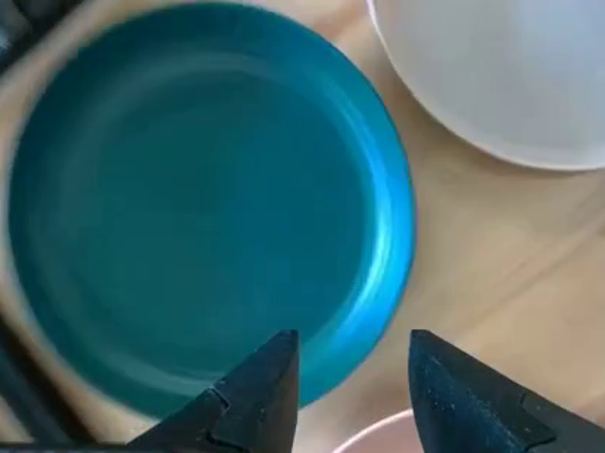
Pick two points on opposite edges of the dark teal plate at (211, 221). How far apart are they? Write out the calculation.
Real span ≈ 20.2 cm
Edges: (7, 225), (409, 188)
Span in the image = √((409 − 7)² + (225 − 188)²) = 404 px
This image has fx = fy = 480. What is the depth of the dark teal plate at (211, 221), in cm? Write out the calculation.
Depth = focal length × real span / span in the image = 480 × 20.2 / 404 = 24.0 cm
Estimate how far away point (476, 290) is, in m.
0.24
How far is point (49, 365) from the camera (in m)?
0.27
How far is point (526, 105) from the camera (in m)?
0.23
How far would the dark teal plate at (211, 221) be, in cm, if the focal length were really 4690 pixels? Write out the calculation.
Depth = focal length × real span / span in the image = 4690 × 20.2 / 404 = 234.5 cm
